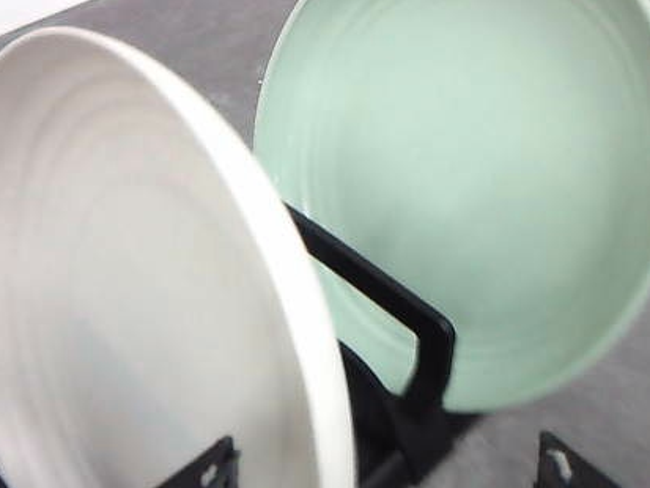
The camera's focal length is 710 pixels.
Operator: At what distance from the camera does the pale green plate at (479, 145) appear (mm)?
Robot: 305 mm
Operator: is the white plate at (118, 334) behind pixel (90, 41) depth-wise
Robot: yep
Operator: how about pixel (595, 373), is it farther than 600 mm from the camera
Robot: nope
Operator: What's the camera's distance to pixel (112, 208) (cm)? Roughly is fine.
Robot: 25 cm
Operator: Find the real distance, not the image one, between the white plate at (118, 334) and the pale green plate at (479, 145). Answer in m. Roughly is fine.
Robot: 0.16 m
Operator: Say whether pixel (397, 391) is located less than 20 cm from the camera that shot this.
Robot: nope
